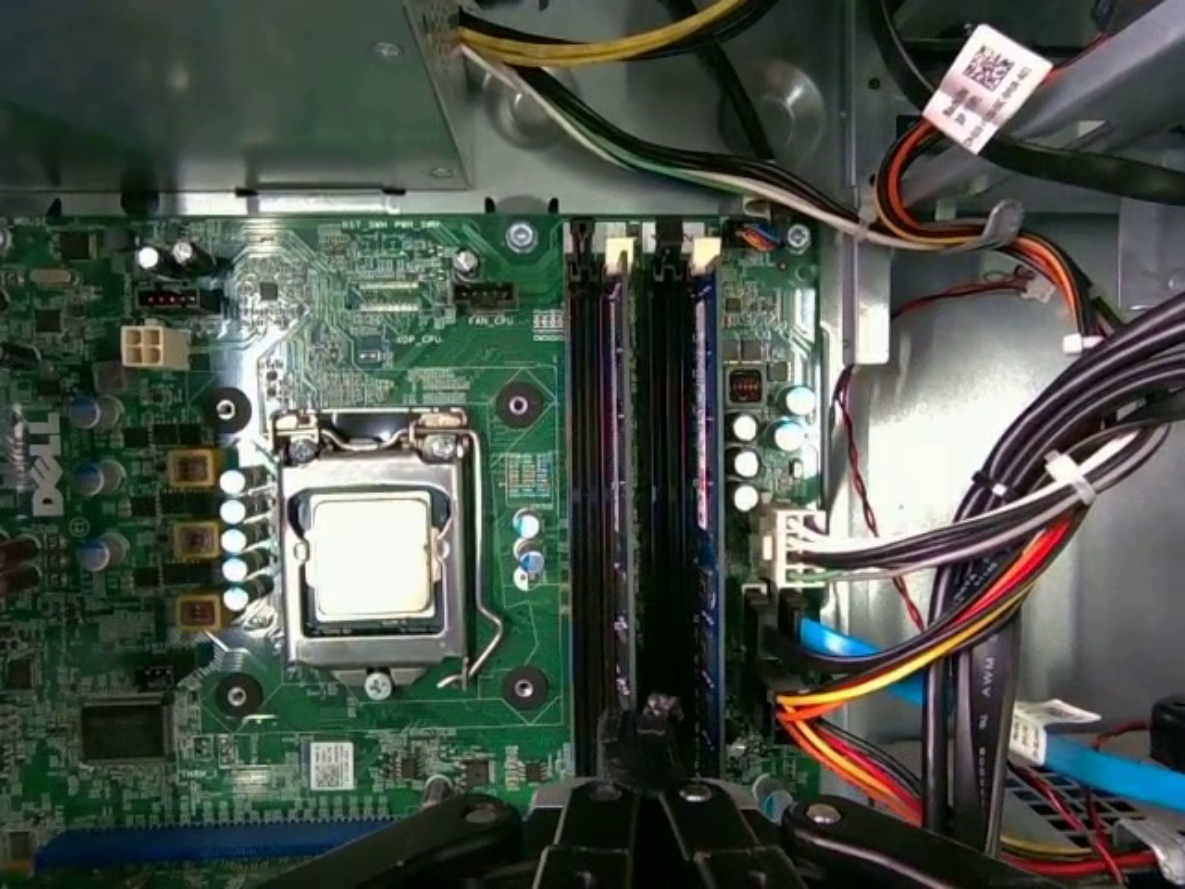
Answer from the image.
Question: From this photo, how wide is the square metal processor socket (mm)?
Answer: 31 millimetres

Question: Distance of the square metal processor socket from the lens (mm)?
Answer: 187 millimetres

